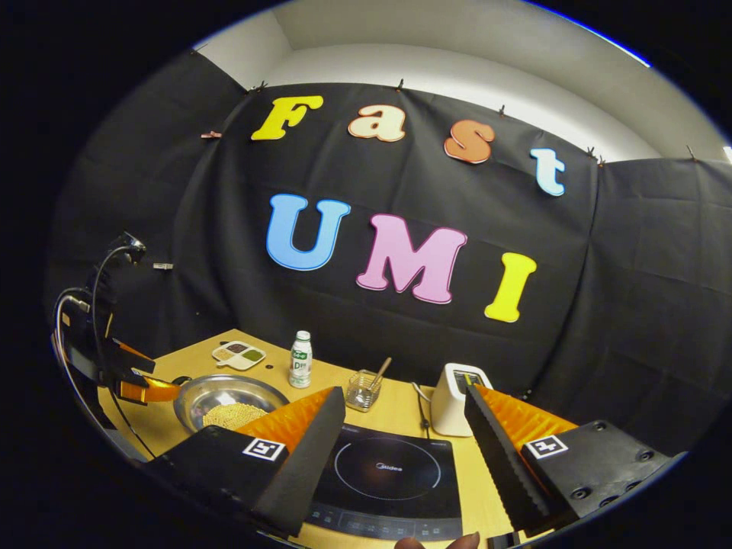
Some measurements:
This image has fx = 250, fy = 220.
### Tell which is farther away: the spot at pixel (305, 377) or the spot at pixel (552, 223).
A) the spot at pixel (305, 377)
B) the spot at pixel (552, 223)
B

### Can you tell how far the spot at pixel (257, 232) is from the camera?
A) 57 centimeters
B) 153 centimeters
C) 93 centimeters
C

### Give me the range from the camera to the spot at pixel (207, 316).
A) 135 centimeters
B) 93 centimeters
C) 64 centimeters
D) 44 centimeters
B

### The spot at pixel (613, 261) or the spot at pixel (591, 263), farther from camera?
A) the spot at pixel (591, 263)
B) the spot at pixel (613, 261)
A

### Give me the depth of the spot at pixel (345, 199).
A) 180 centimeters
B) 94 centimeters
B

